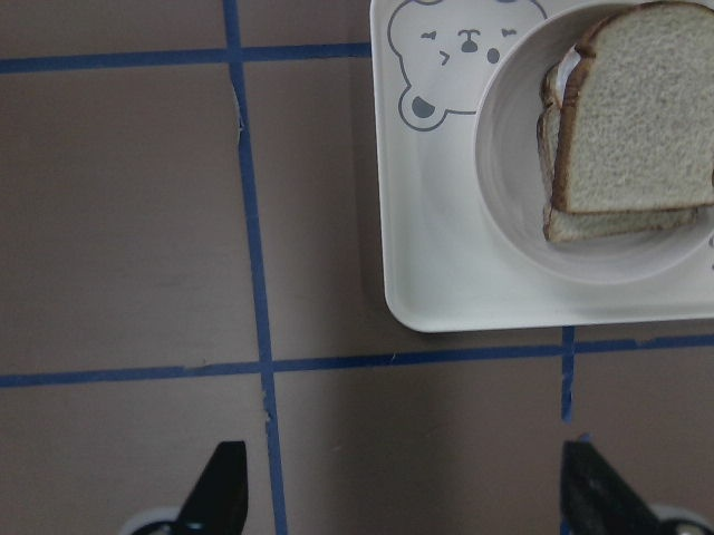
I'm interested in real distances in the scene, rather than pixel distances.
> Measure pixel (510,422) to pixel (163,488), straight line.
29.2 centimeters.
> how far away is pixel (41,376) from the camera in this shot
41.1 centimeters.
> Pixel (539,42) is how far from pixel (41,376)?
45.6 centimeters.
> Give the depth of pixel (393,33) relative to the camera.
37.7 centimeters.
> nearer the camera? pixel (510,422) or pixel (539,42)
Pixel (539,42).
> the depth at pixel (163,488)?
42.8 centimeters.
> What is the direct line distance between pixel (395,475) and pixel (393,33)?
34.9 centimeters.
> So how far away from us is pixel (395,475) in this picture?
43.0 centimeters.
